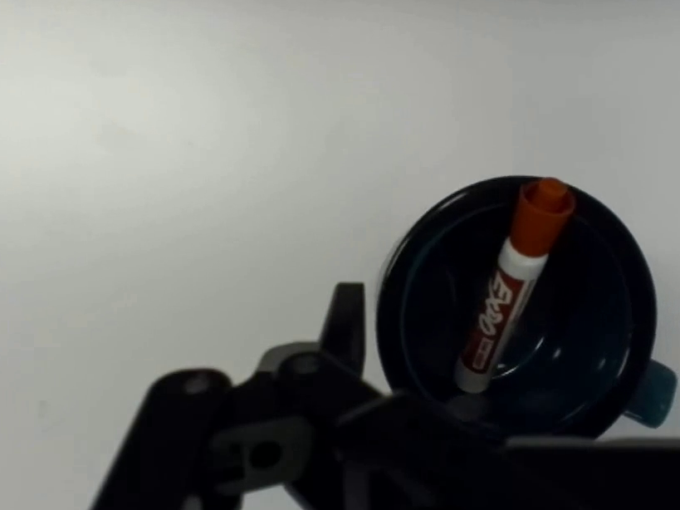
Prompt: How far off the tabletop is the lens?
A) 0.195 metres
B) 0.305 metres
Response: B

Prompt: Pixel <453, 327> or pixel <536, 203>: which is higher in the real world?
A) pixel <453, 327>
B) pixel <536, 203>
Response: B

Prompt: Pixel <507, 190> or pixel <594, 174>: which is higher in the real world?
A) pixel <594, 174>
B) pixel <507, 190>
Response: B

